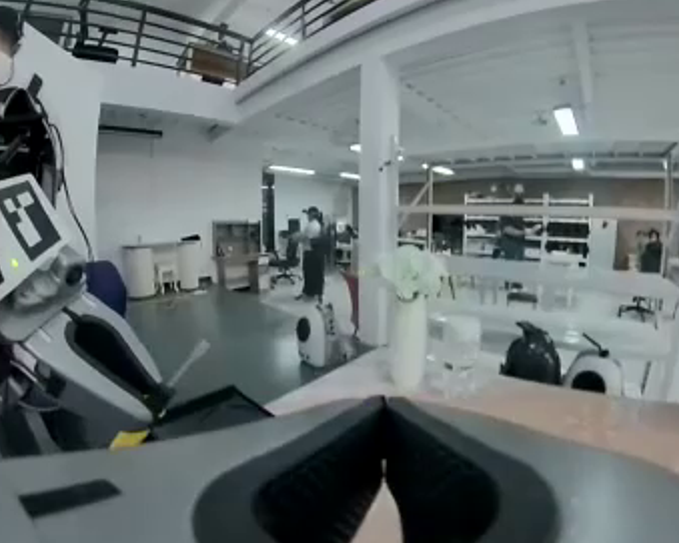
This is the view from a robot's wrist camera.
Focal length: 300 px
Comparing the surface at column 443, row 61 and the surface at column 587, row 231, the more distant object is the surface at column 587, row 231.
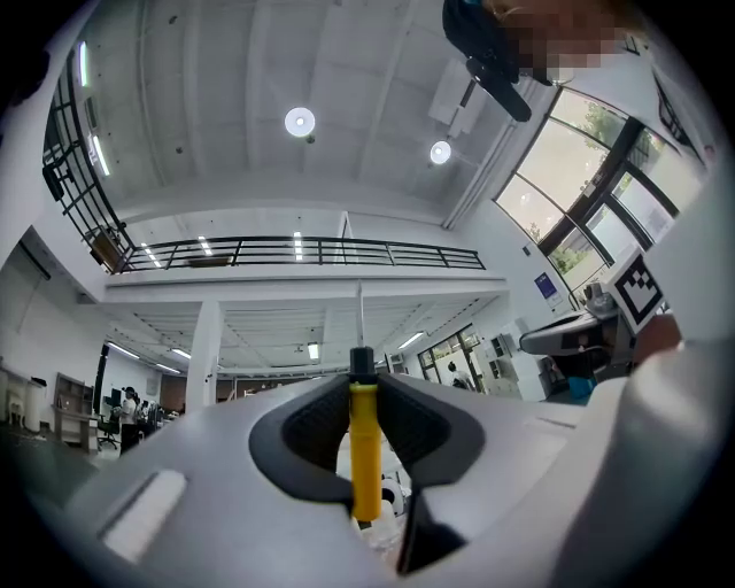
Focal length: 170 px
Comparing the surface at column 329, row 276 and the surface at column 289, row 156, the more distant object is the surface at column 289, row 156.
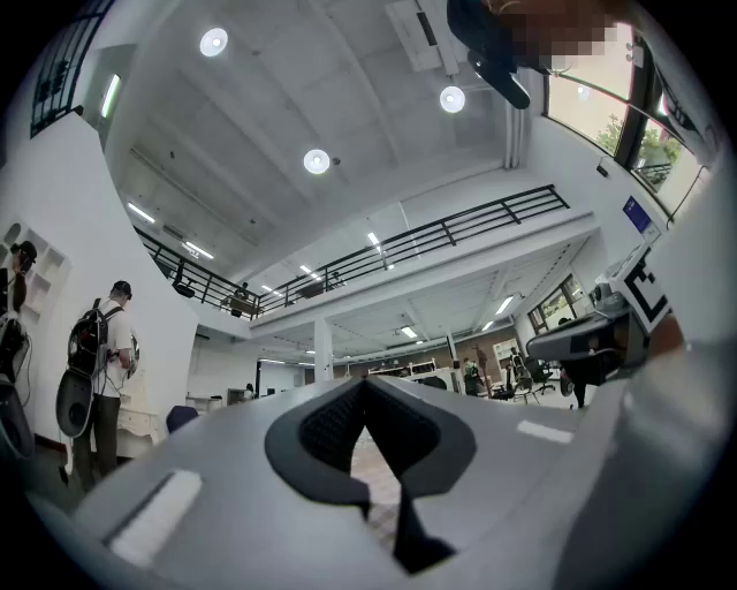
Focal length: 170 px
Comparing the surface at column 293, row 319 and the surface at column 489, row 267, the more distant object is the surface at column 293, row 319.
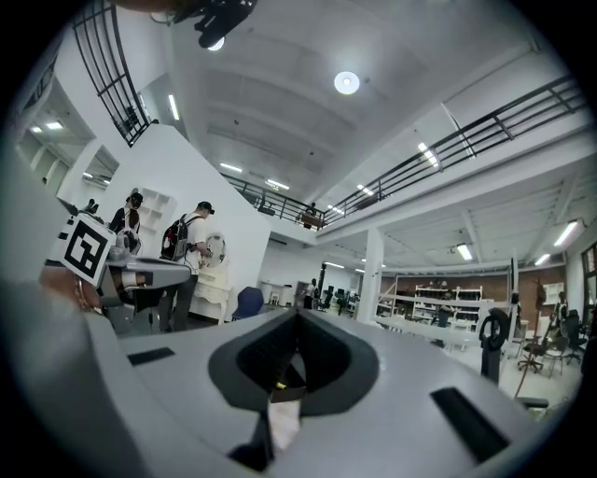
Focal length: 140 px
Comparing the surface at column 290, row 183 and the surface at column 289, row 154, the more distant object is the surface at column 290, row 183.
